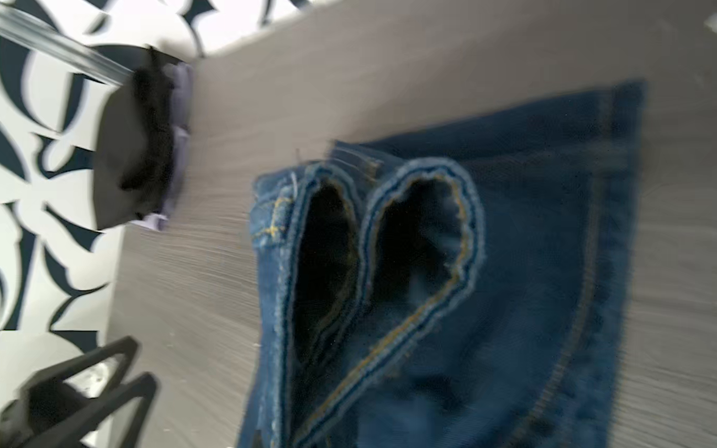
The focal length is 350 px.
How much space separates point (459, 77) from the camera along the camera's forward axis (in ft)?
0.95

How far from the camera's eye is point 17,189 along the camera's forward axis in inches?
20.30

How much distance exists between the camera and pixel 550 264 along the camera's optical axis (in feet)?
0.74

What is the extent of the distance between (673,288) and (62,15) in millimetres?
759

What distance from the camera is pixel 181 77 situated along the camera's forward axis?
1.758 ft

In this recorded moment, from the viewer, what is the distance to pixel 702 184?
0.21 m

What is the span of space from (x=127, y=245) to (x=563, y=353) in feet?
2.25

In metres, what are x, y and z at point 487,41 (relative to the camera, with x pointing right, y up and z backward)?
(0.088, 0.121, -0.284)

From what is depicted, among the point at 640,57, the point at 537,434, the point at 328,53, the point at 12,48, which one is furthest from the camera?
the point at 12,48

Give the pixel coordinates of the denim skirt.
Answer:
(486, 312)

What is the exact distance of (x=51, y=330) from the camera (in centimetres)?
56.2

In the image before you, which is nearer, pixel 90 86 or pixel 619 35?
pixel 619 35

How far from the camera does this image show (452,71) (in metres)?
0.29

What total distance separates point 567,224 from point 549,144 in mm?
47

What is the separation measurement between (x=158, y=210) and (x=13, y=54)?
1.202ft

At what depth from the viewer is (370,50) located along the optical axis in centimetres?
34.8

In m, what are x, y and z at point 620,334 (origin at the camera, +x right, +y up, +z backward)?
(0.131, -0.054, -0.208)

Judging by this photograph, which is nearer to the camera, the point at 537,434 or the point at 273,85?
the point at 537,434
